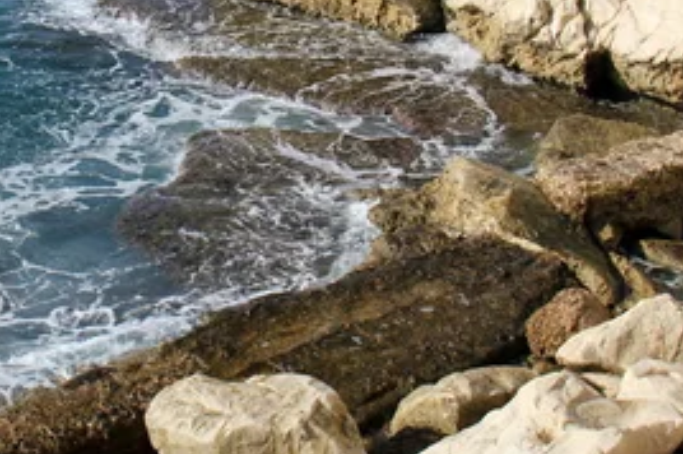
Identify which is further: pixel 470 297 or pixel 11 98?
pixel 11 98

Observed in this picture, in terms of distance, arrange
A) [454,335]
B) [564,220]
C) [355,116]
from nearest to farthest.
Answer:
[454,335] → [564,220] → [355,116]

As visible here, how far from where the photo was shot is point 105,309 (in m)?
15.9

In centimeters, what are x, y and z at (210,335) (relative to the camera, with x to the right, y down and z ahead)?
(-175, 144, 1453)

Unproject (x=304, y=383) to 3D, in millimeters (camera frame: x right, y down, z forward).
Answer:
(-375, 1538, 10854)

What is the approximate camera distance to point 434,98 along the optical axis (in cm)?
2244

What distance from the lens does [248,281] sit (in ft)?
54.3

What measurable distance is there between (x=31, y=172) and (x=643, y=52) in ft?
39.5

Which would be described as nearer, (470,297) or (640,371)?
(640,371)

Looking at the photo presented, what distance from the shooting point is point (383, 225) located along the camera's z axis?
17786 millimetres

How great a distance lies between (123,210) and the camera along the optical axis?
1848 centimetres

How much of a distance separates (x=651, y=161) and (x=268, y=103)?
7672 millimetres

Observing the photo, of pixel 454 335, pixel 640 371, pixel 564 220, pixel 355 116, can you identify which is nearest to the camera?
pixel 640 371

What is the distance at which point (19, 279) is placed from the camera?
654 inches

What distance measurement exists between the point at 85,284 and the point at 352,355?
4.86 metres

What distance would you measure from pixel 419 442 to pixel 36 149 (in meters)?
11.4

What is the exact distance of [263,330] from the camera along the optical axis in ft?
48.3

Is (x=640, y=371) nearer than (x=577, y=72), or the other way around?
(x=640, y=371)

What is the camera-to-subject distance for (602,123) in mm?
20650

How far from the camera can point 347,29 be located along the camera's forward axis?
2545 centimetres

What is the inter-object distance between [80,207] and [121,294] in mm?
2954

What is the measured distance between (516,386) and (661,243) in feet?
20.8

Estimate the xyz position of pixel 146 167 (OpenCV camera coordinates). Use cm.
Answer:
(-359, -110, 1989)
